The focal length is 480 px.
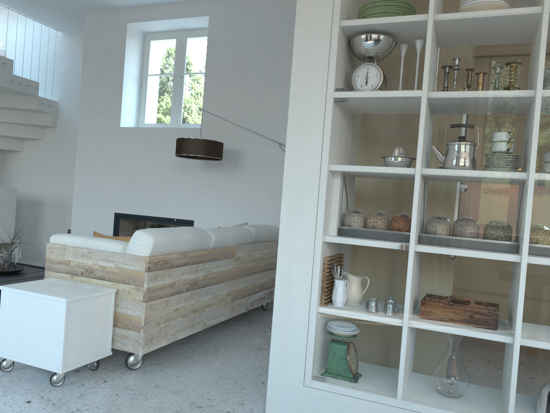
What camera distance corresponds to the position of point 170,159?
17.7 feet

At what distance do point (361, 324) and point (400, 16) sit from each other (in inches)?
55.7

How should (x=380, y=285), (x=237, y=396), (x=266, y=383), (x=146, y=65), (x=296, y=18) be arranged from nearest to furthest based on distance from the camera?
(x=380, y=285), (x=296, y=18), (x=237, y=396), (x=266, y=383), (x=146, y=65)

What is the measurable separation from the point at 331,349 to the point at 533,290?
911 mm

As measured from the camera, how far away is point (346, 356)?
7.35ft

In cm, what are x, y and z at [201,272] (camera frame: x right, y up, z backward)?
(-51, -42, -332)

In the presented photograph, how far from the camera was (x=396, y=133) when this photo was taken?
7.09 feet

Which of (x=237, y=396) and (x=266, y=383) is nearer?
(x=237, y=396)

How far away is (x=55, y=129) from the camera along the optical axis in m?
6.78

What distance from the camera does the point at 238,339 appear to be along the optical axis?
12.0ft

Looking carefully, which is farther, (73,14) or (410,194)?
(73,14)

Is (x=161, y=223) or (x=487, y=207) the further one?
(x=161, y=223)

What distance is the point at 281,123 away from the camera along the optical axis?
4.88 meters

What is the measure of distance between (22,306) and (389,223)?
2002mm

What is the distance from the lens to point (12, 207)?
20.0 ft

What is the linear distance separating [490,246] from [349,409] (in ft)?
3.20

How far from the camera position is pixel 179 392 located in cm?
261

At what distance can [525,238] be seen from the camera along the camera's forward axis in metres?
1.95

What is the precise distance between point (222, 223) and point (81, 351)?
8.67 feet

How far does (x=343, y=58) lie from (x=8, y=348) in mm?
2363

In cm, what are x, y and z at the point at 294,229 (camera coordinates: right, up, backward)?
(9, -8, -233)

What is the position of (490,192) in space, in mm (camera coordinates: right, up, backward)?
(910, 86, -2011)

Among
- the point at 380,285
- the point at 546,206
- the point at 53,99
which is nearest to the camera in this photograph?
the point at 546,206
